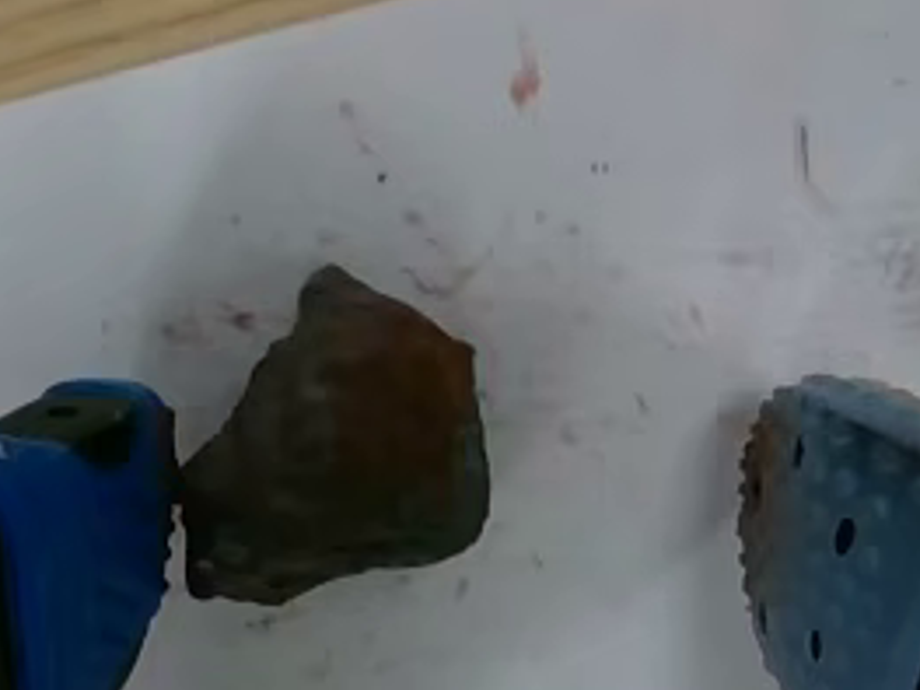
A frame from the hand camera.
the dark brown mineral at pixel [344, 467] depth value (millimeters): 110
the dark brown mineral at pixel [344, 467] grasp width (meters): 0.022
